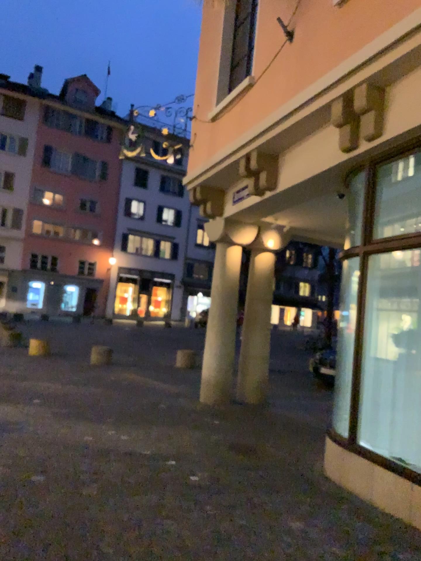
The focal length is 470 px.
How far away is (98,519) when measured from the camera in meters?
2.94

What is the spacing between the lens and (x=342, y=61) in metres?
4.00

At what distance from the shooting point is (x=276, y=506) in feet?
11.2

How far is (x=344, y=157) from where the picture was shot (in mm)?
4371

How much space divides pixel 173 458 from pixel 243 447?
0.91 meters

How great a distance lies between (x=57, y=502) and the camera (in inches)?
124

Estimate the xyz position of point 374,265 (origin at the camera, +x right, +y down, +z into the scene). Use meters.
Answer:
(1.42, -0.08, 4.04)

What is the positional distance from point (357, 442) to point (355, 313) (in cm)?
112

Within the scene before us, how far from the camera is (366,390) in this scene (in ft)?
13.3

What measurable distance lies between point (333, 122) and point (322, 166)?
52 centimetres

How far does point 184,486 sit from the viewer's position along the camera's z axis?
11.8 ft

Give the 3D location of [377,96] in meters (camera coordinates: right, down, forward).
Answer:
(1.39, -1.48, 3.91)

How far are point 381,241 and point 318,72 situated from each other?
69.7 inches

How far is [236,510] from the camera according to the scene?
10.6 feet

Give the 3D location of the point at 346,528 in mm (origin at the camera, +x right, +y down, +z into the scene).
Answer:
(914, 1696, 3143)

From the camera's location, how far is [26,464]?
3.78 metres
